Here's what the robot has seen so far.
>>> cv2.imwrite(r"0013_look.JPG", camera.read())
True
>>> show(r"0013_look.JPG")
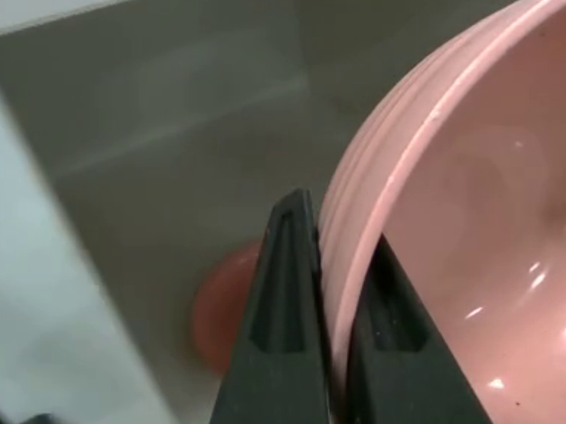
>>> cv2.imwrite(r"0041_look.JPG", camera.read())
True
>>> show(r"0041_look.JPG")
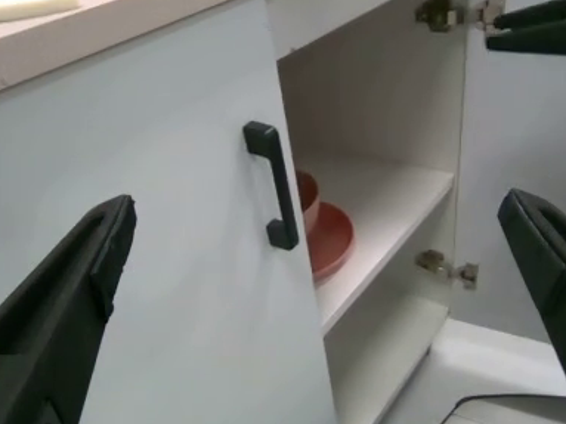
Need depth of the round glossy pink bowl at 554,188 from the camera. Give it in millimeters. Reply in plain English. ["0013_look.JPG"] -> It's about 162 millimeters away.
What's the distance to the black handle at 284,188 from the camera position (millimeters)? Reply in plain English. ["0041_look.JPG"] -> Roughly 340 millimeters.
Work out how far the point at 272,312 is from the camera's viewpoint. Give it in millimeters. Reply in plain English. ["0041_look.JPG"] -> Looks like 385 millimeters.
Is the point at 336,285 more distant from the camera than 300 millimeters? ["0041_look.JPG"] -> Yes.
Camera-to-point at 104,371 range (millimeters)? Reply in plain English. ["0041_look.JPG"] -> That's 265 millimeters.
